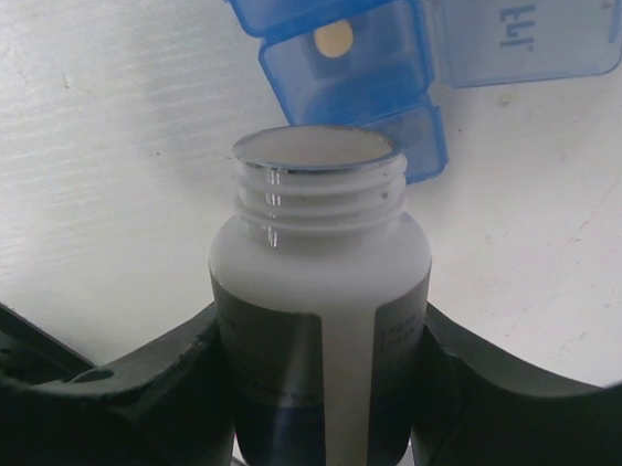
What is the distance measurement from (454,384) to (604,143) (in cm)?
11.9

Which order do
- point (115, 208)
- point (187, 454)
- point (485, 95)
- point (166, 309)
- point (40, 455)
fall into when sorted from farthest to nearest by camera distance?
1. point (166, 309)
2. point (115, 208)
3. point (485, 95)
4. point (187, 454)
5. point (40, 455)

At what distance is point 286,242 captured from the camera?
8.8cm

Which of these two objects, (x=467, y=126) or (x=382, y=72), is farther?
(x=467, y=126)

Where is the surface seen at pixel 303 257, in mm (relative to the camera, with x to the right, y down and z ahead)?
(-1, 5, 88)

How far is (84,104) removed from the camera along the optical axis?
0.435 feet

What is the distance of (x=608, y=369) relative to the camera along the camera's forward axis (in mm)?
300

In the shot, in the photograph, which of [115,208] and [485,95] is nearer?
[485,95]

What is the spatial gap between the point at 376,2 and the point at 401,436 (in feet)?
0.344

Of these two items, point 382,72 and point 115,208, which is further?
point 115,208

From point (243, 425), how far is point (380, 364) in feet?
0.133

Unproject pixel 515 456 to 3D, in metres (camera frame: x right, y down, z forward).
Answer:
(0.029, 0.032, 0.058)

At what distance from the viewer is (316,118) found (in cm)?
11.7

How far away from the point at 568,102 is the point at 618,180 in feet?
0.162

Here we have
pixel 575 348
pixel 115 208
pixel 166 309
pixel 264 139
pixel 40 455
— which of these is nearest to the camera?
pixel 40 455

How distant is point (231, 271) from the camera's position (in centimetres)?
9.2

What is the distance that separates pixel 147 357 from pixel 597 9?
11.5 centimetres

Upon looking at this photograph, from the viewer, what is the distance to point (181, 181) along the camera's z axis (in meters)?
0.157

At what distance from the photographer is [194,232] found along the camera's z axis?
0.177 meters

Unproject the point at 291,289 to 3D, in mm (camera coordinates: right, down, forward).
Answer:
(-4, 11, 86)

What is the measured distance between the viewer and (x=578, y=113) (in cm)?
13.8

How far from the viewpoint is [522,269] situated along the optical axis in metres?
0.204

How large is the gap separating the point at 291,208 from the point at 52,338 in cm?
22.0
